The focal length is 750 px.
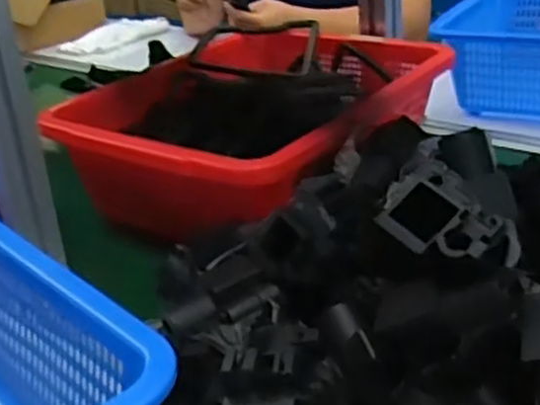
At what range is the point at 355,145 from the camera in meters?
0.590

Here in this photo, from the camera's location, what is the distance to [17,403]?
512 millimetres

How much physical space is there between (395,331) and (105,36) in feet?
4.214

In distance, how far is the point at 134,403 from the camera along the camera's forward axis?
360mm

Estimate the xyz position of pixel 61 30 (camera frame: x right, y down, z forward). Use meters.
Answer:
(-0.434, -0.359, 1.554)

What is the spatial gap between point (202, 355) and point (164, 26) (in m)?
1.291

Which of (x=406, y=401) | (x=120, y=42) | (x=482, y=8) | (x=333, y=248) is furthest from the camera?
(x=120, y=42)

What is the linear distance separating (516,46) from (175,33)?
2.882 ft

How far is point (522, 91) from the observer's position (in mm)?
941

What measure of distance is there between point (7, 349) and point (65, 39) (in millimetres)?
1154

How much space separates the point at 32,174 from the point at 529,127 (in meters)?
0.657

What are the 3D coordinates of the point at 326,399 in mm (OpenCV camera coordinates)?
(29, 102, 392)

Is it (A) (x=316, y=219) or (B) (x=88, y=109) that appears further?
(B) (x=88, y=109)

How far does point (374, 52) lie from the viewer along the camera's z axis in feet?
3.016

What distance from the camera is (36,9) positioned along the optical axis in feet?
4.944

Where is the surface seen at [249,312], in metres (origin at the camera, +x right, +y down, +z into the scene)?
(-0.013, 0.069, 0.468)

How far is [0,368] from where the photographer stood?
531 mm

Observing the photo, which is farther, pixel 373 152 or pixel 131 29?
pixel 131 29

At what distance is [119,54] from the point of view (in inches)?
58.79

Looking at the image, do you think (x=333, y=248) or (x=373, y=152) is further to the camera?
(x=373, y=152)

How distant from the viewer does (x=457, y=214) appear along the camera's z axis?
0.390 m

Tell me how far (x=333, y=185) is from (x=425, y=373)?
211 mm

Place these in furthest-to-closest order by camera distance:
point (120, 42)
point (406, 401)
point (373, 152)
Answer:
point (120, 42) → point (373, 152) → point (406, 401)
